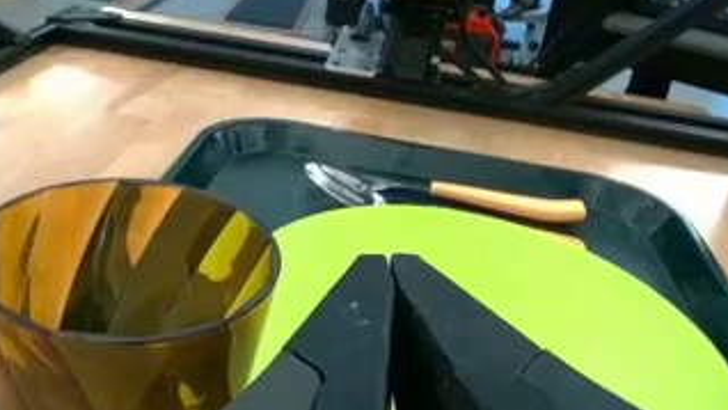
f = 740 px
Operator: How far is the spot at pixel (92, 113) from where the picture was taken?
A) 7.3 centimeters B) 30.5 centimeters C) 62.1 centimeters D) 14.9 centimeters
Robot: C) 62.1 centimeters
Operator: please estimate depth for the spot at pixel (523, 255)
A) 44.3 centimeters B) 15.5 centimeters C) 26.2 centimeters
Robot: A) 44.3 centimeters
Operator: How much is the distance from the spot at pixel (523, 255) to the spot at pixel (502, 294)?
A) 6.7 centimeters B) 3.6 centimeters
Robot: B) 3.6 centimeters
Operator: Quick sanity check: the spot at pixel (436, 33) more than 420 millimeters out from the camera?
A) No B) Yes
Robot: B) Yes
